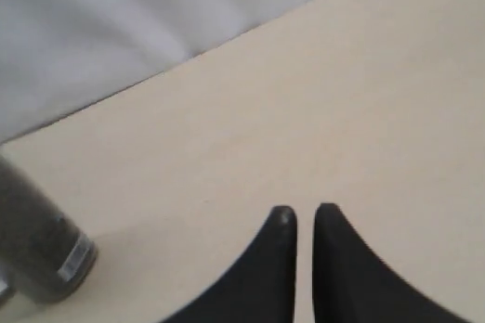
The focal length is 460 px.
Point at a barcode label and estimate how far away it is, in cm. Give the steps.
Location: (68, 270)
Edges: (62, 278), (88, 237)
Span in pixels = sqrt((88 - 62)^2 + (278 - 237)^2) = 49 px
Physical span: about 4.2 cm
Depth = focal length * physical span / span in pixels = 460 * 4.2 / 49 = 39.4 cm
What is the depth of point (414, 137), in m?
0.376
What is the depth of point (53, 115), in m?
0.700
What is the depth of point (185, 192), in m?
0.447
